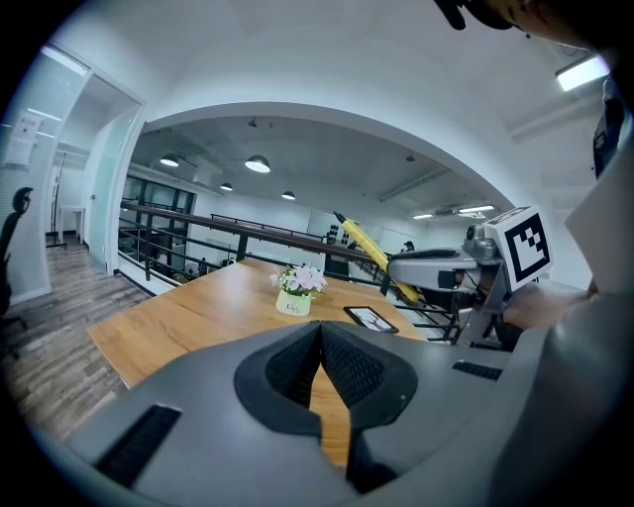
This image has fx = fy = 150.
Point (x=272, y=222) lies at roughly 20 feet from the camera.
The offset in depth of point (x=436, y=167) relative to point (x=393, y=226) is -10 feet.
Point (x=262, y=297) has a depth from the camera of 2 feet.
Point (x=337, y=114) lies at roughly 3 feet from the camera.
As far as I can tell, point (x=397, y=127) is 3 feet from the camera.
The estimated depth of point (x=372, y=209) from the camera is 18 feet.
